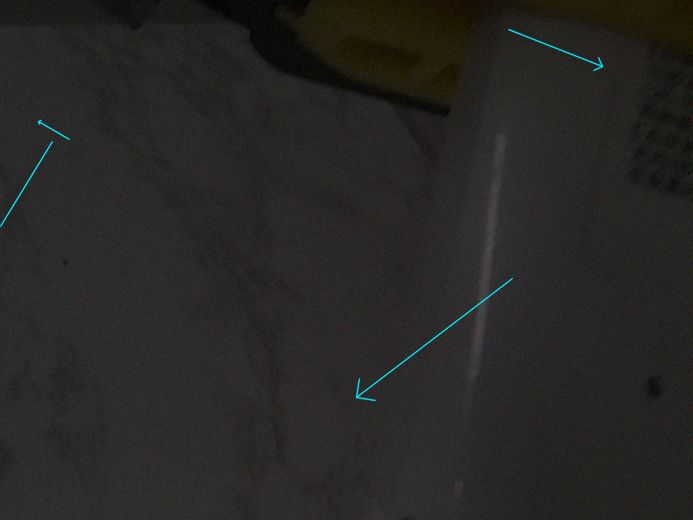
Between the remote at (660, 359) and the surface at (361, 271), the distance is 54.1 centimeters.
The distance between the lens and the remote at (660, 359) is 8.2 centimeters.
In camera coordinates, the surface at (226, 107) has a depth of 69.2 centimeters.
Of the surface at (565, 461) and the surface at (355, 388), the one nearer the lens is the surface at (565, 461).
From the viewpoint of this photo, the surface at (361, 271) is 62.3 centimeters away.
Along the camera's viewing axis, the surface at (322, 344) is 56.7 centimeters out.
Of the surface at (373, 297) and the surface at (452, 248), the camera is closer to the surface at (452, 248).
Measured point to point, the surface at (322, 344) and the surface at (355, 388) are 3.7 centimeters apart.
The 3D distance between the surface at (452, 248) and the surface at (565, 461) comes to 2.3 centimeters.
